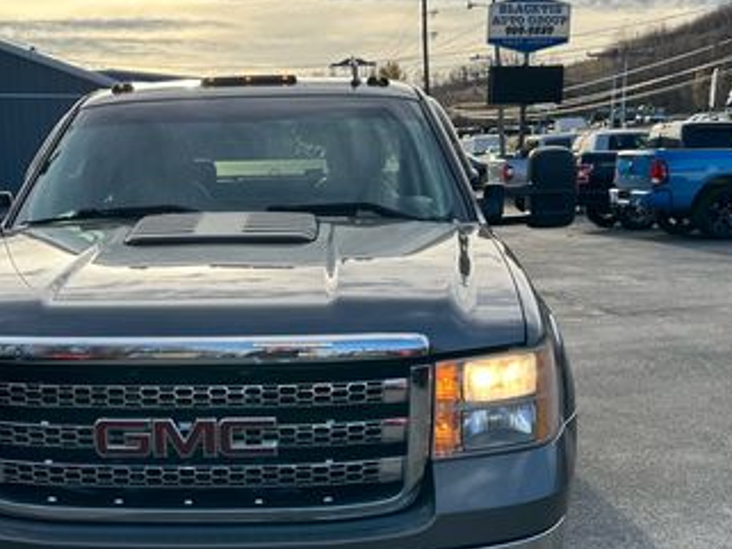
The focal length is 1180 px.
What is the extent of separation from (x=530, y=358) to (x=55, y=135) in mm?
2690

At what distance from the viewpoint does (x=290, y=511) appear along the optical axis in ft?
9.05

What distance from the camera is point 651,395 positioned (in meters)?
7.80

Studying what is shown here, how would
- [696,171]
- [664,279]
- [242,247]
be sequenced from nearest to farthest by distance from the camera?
[242,247], [664,279], [696,171]

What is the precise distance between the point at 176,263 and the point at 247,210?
0.92 m

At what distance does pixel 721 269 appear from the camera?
15.2m

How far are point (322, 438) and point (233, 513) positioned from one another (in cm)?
28

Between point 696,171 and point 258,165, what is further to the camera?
point 696,171

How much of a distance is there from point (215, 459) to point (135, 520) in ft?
0.79

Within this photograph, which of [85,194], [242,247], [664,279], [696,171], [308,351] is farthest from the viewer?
[696,171]

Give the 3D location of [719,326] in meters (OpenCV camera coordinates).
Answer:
(3.04, 0.47, 10.54)

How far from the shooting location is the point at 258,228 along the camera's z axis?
3.77 m

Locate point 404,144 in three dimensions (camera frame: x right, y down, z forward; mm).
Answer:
(146, -501, 4658)

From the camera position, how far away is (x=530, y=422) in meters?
2.97

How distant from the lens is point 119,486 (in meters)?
2.79

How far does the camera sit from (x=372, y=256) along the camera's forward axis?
11.4ft

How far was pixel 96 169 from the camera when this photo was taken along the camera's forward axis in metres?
4.54

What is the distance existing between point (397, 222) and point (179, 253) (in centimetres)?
97

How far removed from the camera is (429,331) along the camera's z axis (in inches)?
114

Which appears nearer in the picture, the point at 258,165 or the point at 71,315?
the point at 71,315

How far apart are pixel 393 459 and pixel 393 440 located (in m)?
0.04

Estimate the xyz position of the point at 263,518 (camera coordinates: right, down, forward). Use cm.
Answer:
(-24, 58, 274)

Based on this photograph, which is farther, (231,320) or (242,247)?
(242,247)
